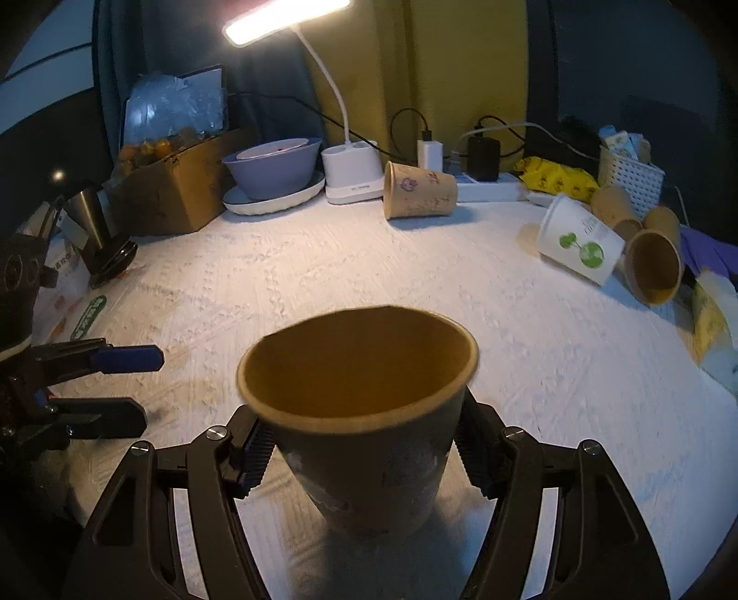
Input: What distance is there between the spot at pixel (435,424) and the spot at pixel (430,245)?
A: 25.1 centimetres B: 36.6 centimetres C: 17.2 centimetres
Output: A
Input: What depth would a depth sensor at the camera report for the spot at pixel (477,391)?
A: 26.7 centimetres B: 15.8 centimetres
Output: B
Input: What distance is the spot at pixel (541,313) from the camera at?
A: 19.9 centimetres B: 8.6 centimetres C: 13.1 centimetres
Output: A
Input: Quick one: depth of the spot at pixel (430,245)?
A: 29.2 centimetres B: 18.8 centimetres
Output: A
